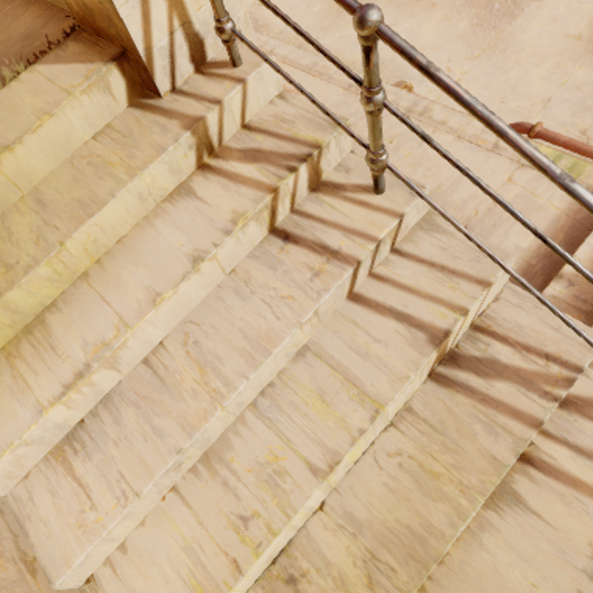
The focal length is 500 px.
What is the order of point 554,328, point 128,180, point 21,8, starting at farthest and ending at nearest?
point 21,8 → point 554,328 → point 128,180

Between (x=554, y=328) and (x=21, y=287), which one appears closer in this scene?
(x=21, y=287)

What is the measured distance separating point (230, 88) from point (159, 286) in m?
1.08

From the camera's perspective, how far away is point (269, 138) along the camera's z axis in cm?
255

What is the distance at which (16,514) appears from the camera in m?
2.12

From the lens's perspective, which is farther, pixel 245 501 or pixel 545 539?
pixel 545 539

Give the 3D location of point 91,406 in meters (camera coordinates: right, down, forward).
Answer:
(-0.96, 0.50, 2.27)

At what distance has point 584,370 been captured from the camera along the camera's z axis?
2.67 meters

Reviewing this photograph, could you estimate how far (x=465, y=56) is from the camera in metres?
8.83

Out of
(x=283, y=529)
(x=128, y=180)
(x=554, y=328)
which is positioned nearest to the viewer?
(x=283, y=529)

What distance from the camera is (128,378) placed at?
2.32 meters

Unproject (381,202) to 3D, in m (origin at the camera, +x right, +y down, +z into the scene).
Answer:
(0.41, -0.48, 2.51)

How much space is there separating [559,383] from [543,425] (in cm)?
26

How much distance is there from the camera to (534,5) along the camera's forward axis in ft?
29.2

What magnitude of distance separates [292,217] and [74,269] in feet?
3.68

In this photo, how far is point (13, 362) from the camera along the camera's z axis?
221 centimetres

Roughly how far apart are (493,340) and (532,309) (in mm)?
252

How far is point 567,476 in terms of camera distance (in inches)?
98.1

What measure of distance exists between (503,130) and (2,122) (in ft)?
7.42

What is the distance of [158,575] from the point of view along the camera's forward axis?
6.94 feet

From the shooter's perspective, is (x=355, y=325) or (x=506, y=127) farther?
(x=355, y=325)

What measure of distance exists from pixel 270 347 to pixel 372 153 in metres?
0.98

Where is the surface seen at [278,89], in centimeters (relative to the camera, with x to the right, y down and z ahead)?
(-11, -115, 268)
